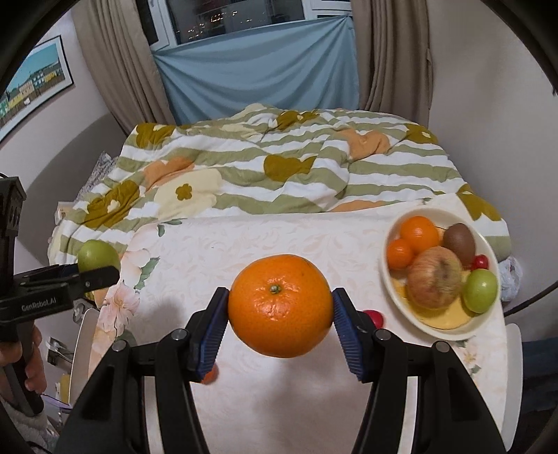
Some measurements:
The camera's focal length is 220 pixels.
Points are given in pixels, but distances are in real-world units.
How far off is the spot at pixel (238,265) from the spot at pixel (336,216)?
169 mm.
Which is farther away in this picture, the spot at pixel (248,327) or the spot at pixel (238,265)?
The spot at pixel (238,265).
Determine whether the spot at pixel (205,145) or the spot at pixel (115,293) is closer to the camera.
The spot at pixel (115,293).
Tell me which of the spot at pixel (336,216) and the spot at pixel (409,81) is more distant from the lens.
The spot at pixel (409,81).
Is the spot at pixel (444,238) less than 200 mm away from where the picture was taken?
No.
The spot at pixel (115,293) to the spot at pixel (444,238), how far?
543 mm.
